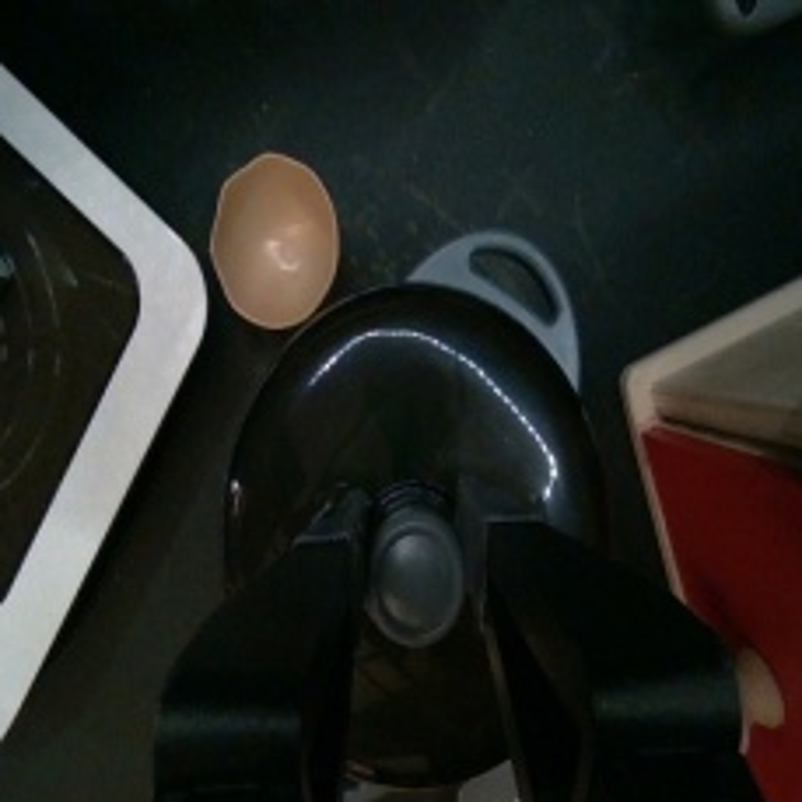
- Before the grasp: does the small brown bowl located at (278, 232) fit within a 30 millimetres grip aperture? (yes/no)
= No.
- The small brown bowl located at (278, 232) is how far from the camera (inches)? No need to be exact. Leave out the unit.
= 8
